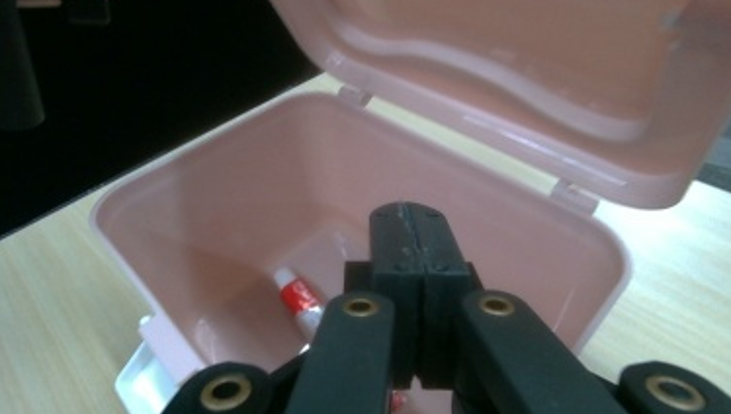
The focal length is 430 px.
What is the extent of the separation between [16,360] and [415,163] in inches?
11.95

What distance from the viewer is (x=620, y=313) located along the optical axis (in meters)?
0.291

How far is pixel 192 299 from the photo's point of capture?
29.2 centimetres

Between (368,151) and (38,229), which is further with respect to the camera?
(38,229)

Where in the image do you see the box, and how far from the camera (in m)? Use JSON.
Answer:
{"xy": [194, 170], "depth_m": 0.246}

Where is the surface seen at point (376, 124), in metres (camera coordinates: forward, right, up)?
(0.259, 0.007, 0.050)

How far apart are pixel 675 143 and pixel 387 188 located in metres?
0.162

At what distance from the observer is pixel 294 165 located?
0.300 m

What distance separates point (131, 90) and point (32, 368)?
0.384 m

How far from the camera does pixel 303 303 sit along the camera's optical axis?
292 mm

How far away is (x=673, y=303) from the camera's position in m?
0.294

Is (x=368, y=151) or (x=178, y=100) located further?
(x=178, y=100)

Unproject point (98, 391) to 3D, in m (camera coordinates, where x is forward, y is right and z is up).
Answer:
(0.271, -0.172, -0.119)

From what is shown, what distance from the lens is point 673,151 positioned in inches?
6.35

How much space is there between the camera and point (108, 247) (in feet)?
0.619

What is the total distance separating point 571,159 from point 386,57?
0.381 ft

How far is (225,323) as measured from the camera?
0.300 meters

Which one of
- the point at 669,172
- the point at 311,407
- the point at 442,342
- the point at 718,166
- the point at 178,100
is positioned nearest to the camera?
the point at 311,407
